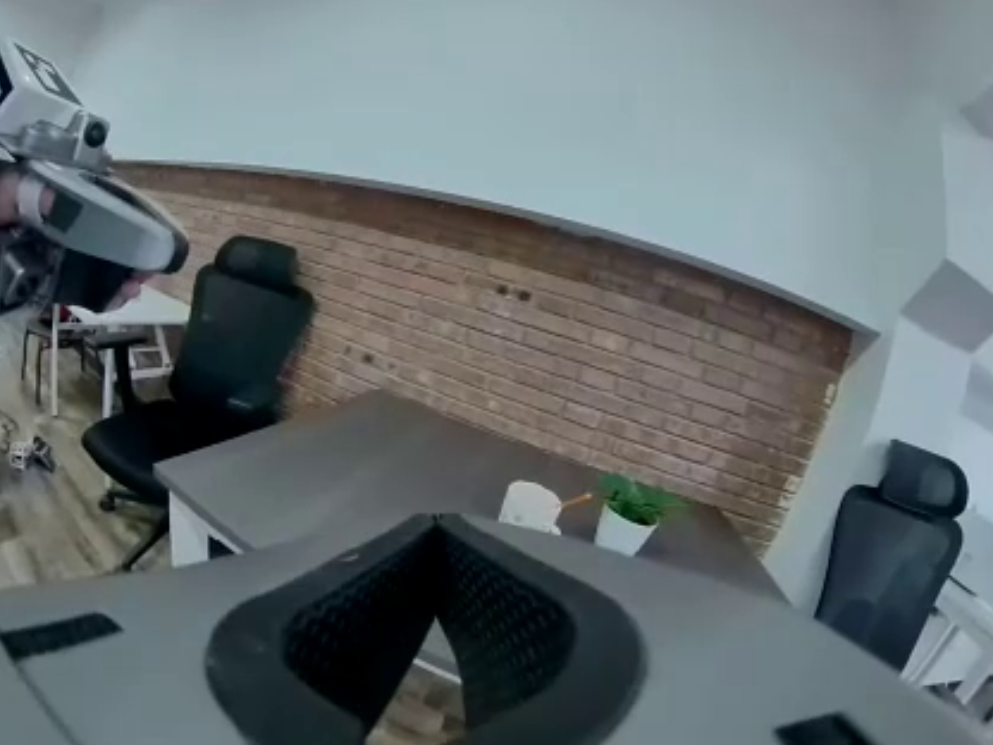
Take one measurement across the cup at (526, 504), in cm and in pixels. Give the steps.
Physical span ≈ 9.8 cm
Edge pixels: (504, 499), (560, 512)
Span in the image = √((560 - 504)² + (512 - 499)²) = 57 px
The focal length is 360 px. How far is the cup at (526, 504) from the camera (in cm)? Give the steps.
Distance = focal length · physical span / span in the image = 360 · 9.8 / 57 = 61.9 cm
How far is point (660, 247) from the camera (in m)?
0.84
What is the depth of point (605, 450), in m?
1.00
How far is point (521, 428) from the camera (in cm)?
107.5
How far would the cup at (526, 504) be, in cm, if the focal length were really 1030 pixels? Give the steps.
Distance = focal length · physical span / span in the image = 1030 · 9.8 / 57 = 177.1 cm
